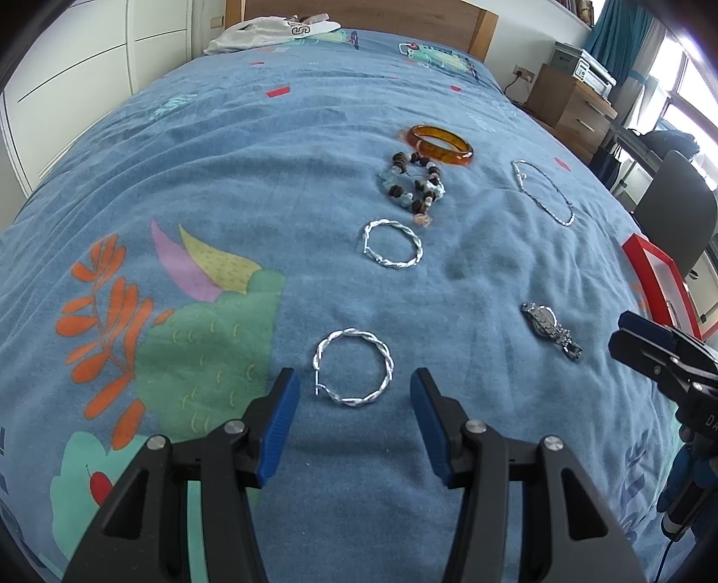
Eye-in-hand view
(1) Depth of the surface at (299, 363) from the viewer in cm? Round it. Leave out the unit.
Solution: 13
(2) From the camera's point of view, is the surface at (337, 363) more than 20 cm away? (yes/no)
Solution: No
(3) Does the photo show a blue bedspread? (yes/no)
Solution: Yes
